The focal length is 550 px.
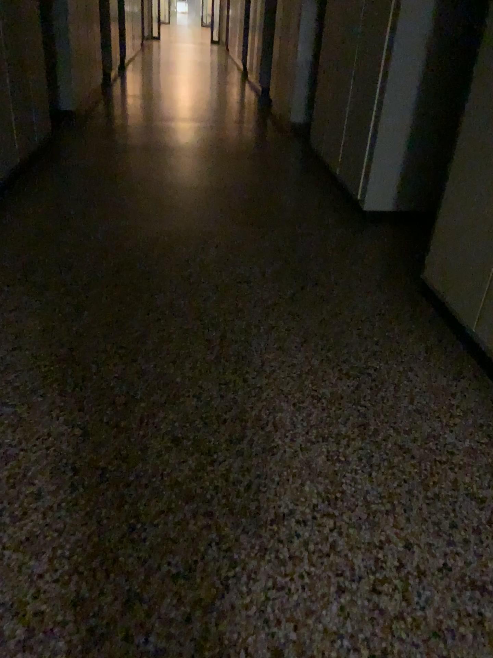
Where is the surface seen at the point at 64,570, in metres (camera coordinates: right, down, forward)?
(-0.49, 0.67, 1.47)

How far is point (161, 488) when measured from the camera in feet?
5.70

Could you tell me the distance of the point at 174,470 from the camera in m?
1.81

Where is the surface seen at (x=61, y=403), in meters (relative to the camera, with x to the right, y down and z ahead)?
(-0.70, 0.31, 2.07)

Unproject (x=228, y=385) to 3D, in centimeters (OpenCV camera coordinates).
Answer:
(-7, 26, 224)

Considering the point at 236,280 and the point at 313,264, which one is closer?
the point at 236,280

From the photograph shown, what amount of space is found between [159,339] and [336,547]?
4.14ft

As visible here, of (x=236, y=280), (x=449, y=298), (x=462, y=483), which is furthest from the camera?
(x=236, y=280)

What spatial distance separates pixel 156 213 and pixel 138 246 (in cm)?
64

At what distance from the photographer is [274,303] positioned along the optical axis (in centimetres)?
286

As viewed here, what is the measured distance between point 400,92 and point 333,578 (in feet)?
10.3

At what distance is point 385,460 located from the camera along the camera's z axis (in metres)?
1.91

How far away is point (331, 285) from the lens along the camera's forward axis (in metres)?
3.10

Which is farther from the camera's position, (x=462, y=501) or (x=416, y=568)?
(x=462, y=501)

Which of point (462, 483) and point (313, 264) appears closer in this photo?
point (462, 483)

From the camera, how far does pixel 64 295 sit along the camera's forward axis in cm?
280

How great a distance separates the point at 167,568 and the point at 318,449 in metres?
0.69

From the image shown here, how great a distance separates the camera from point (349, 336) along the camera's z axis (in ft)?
8.61

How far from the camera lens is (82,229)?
11.8ft

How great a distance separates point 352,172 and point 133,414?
2.91 m

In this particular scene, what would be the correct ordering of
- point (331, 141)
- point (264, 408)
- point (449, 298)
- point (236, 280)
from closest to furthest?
1. point (264, 408)
2. point (449, 298)
3. point (236, 280)
4. point (331, 141)

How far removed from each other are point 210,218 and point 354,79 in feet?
5.03

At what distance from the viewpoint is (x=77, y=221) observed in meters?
3.72
